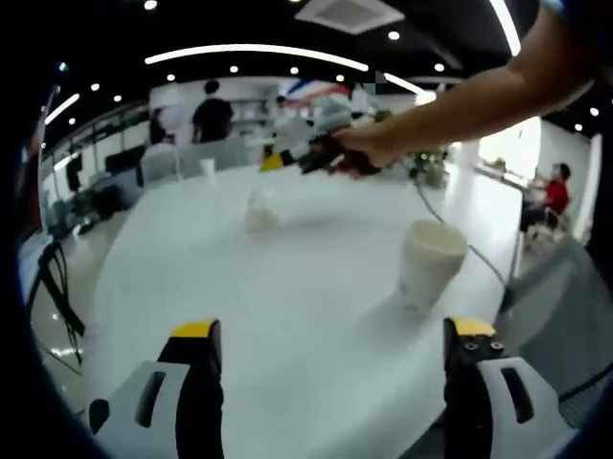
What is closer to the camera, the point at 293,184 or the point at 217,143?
the point at 293,184

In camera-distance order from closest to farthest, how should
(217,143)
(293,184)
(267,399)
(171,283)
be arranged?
(267,399) → (171,283) → (293,184) → (217,143)

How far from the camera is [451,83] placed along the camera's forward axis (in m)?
3.378

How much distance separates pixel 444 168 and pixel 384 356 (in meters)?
0.819

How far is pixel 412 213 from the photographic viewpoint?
51.4cm

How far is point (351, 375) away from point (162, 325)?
0.241 metres

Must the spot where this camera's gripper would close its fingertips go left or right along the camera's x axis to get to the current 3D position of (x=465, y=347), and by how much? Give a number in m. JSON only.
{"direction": "right", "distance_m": 0.065}

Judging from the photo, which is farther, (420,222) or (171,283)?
(171,283)

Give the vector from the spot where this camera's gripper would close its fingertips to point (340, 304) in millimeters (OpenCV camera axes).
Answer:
(20, 38, 124)

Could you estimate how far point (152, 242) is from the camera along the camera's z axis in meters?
0.343

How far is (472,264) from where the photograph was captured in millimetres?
320

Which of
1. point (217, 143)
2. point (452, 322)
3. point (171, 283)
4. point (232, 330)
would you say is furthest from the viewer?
point (217, 143)

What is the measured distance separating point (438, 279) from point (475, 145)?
5687 mm

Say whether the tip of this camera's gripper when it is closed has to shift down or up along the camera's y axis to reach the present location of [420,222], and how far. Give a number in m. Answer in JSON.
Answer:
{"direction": "up", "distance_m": 0.064}

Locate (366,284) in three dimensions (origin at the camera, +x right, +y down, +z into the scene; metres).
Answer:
(0.056, 0.071, 0.282)

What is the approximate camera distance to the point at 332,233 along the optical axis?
0.404m

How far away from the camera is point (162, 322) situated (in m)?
0.185

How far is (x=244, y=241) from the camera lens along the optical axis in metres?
0.368

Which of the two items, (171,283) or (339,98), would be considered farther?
(339,98)

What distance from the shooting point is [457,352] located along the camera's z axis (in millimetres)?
67

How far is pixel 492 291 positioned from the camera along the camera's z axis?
0.827 ft

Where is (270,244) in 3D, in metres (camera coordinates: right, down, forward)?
(-0.103, 0.018, 0.364)

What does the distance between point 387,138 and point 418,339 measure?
0.287m

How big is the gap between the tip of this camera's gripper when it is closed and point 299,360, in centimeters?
9.7

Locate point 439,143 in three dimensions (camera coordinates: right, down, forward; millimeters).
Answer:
(176, -142, 264)

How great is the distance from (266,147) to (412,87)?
15.563 ft

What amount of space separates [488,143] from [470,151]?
592 mm
